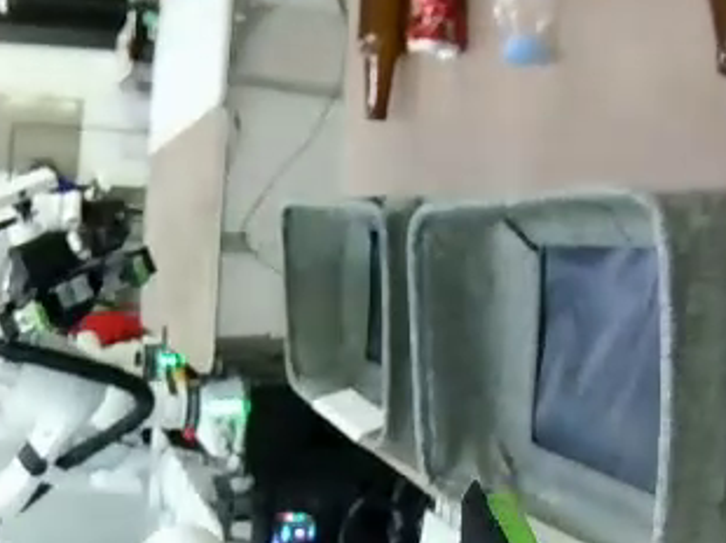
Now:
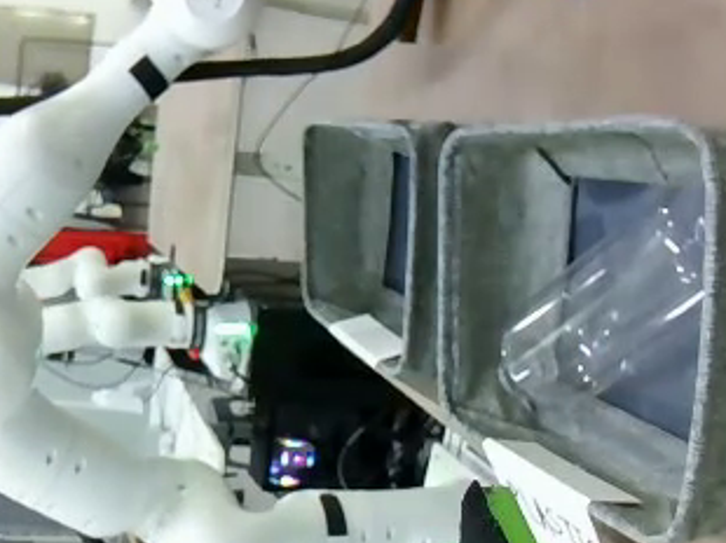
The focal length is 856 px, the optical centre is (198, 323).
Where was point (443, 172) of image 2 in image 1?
[412, 247]
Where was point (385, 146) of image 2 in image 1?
[360, 223]
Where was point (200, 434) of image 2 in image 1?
[199, 512]
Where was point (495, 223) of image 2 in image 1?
[466, 295]
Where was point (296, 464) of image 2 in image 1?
[297, 537]
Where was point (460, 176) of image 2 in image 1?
[428, 251]
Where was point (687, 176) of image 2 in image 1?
[646, 238]
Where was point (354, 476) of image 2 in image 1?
out of view
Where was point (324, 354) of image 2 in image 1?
[318, 429]
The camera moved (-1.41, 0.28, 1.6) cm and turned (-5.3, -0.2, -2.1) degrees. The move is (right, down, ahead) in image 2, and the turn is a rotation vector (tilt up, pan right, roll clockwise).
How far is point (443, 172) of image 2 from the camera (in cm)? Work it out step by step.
In image 1: (412, 247)
Lens distortion: too large to triangulate
Estimated depth ≈ 61.0 cm
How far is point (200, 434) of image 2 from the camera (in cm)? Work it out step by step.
In image 1: (199, 512)
Lens distortion: small
With the camera's turn undone = (199, 512) rotated by (5.3, 0.2, 2.1) degrees = (197, 430)
Shift in y = 430 - 434 = -4 px, too small to triangulate
Estimated depth ≈ 234.7 cm
